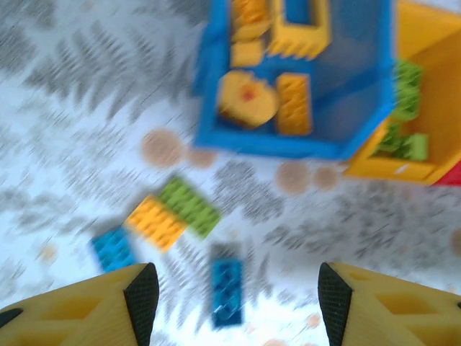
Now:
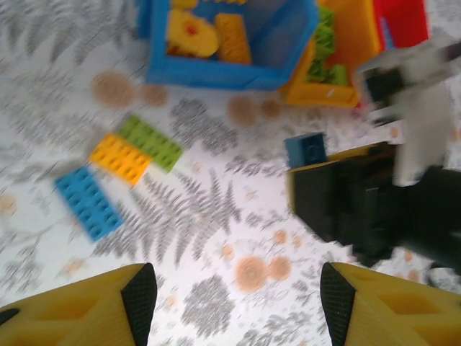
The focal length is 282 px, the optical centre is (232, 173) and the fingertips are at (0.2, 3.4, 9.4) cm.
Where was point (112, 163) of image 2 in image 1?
[147, 228]
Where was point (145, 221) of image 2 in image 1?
[171, 285]
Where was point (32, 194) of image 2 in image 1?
[73, 246]
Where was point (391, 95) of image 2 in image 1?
out of view
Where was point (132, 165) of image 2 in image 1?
[166, 232]
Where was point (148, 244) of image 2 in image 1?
[171, 309]
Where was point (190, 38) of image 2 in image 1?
[246, 103]
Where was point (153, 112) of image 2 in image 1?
[198, 173]
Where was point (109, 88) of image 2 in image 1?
[158, 146]
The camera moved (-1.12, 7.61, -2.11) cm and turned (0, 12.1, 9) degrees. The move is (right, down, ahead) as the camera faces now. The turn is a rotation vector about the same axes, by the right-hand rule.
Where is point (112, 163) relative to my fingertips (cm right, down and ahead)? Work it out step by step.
Match in image 1: (147, 228)
Lens distortion: small
Corrected for the turn = (147, 228) rotated by (0, -12.1, -9) degrees = (88, 252)
Disparity in y = 252 - 163 = 89 px
Pixels from centre = 252 - 173 = 79 px
Depth = (focal length * move down - pixels from centre * move ahead) / disparity = (282 * 7.61 - 79 * (-2.11)) / 89 = (2146.02 - (-166.69)) / 89 = 2312.71 / 89 = 26.0 cm
Right of the camera = (x - centre x) * depth / focal length = (112 - 232) * 26.0 / 282 = -11.1 cm
Down from the camera = (y - centre y) * depth / focal length = (163 - 173) * 26.0 / 282 = -0.9 cm
From the fingertips = (right, down, depth) - fingertips = (-11.1, -0.9, 26.0) - (0.2, 3.4, 9.4) = (-11.3, -4.3, 16.6) cm
Between the fingers? no
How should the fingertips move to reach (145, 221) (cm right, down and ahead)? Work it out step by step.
Match in image 1: (171, 285)
Lens distortion: small
Corrected for the turn = (171, 285) rotated by (0, -12.1, -9) degrees = (125, 306)
Disparity in y = 306 - 221 = 85 px
Pixels from centre = 306 - 173 = 133 px
Depth = (focal length * move down - pixels from centre * move ahead) / disparity = (282 * 7.61 - 133 * (-2.11)) / 85 = (2146.02 - (-280.63)) / 85 = 2426.65 / 85 = 28.5 cm
Right of the camera ≈ -9.0 cm
Down from the camera ≈ 4.9 cm
From the fingertips = (right, down, depth) - fingertips = (-9.0, 4.9, 28.5) - (0.2, 3.4, 9.4) = (-9.2, 1.5, 19.1) cm
Between the fingers? no
